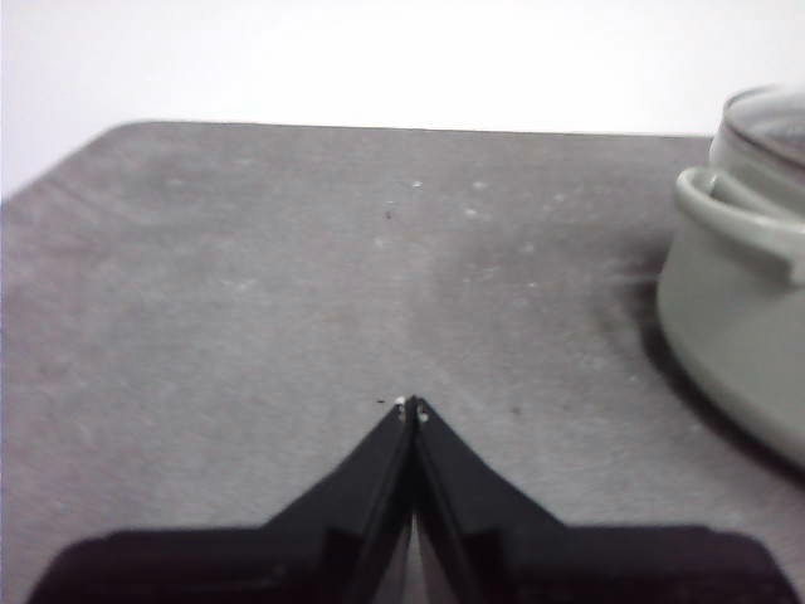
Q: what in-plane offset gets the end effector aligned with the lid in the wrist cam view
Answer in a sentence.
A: Shift it 206 millimetres right and 57 millimetres up.
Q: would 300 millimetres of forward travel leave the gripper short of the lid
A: No.
